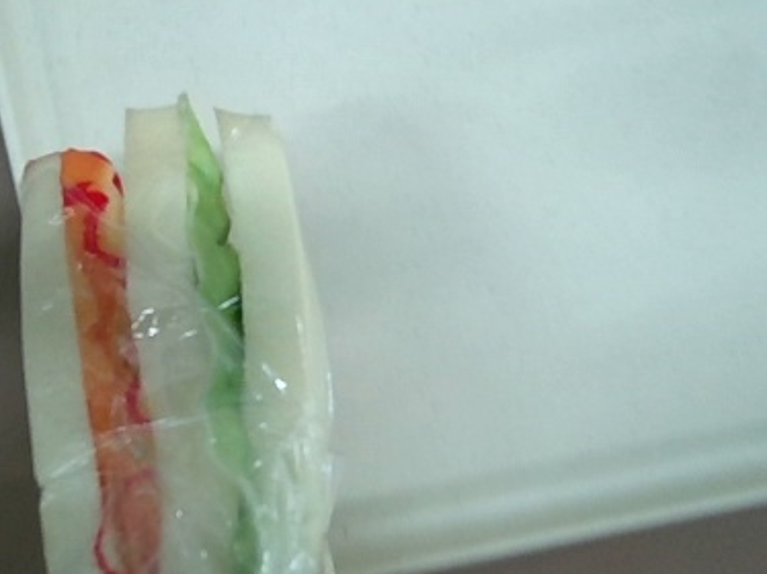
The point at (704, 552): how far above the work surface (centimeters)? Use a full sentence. Relative to the work surface, the height of the point at (704, 552) is 0.0 cm.
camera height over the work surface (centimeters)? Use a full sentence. The camera is 21.3 cm above the work surface.
